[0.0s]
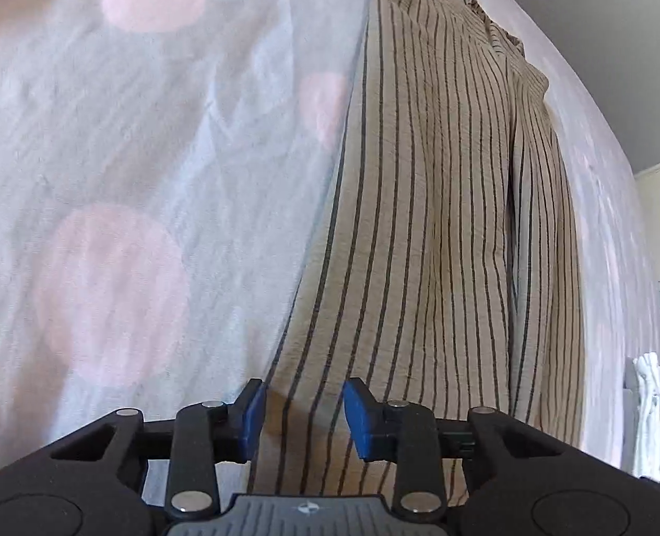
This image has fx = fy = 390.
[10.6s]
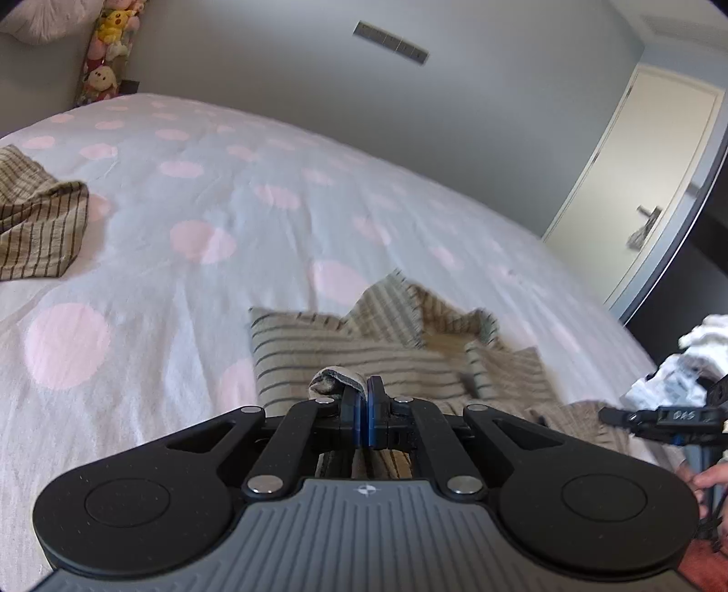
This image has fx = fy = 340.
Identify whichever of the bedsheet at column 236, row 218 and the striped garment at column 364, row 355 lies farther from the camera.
The farther one is the bedsheet.
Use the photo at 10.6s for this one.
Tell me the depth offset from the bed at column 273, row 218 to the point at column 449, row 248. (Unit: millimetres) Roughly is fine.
138 mm more distance.
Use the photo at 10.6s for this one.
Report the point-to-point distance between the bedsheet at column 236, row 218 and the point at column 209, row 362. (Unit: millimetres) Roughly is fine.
Straight line: 138 mm.
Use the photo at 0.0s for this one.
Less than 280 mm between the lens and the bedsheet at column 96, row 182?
Yes
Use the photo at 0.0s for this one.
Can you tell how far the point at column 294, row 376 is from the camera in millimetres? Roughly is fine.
Close to 170 mm.
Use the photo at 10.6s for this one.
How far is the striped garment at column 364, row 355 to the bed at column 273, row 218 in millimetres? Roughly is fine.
My estimate is 155 mm.
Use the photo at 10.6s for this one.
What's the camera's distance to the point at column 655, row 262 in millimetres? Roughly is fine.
Close to 1184 mm.
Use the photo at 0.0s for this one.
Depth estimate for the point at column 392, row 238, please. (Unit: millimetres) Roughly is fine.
It's 215 mm away.
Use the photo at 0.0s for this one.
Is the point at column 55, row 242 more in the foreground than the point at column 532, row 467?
No
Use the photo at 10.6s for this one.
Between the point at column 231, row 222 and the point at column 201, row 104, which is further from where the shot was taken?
My answer is the point at column 201, row 104.
